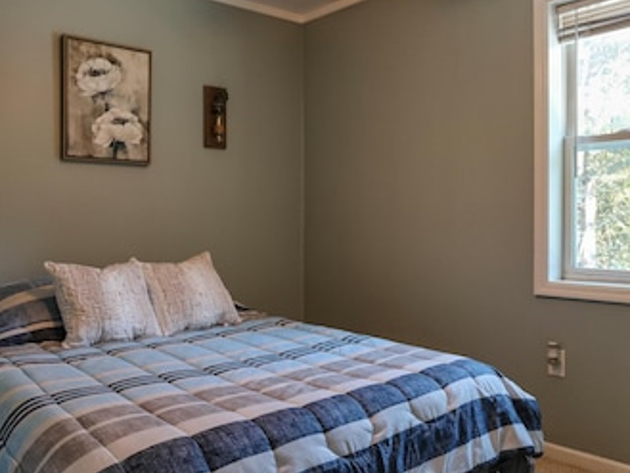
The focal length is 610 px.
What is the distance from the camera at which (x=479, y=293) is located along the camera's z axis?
3.12m

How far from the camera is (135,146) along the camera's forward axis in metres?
3.29

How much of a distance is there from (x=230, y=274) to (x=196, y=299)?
0.93 meters

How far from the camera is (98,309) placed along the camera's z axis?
251cm

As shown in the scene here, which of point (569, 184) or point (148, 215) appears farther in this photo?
point (148, 215)

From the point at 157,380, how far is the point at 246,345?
21.0 inches

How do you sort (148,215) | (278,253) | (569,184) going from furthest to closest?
(278,253)
(148,215)
(569,184)

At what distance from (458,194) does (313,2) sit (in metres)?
1.61

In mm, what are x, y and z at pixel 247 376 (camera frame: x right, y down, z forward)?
(-220, 457, 1977)

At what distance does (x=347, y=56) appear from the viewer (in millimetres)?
3782

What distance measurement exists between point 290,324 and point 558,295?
1246 millimetres

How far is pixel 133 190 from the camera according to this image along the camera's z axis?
332cm

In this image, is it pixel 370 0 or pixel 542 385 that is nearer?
pixel 542 385

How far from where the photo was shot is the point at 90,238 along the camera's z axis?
10.4ft

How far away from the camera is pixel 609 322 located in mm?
2647

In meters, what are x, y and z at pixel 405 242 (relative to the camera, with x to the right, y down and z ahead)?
(0.51, 0.03, 3.48)

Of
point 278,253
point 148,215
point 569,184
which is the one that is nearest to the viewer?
point 569,184

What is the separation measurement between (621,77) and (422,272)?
4.49 feet

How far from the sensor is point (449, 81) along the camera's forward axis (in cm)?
322

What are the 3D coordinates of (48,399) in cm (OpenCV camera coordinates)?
(-76, 46, 172)

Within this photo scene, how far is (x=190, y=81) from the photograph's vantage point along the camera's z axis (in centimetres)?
353

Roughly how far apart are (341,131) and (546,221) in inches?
58.1

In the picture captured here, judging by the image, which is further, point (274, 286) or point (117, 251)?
point (274, 286)
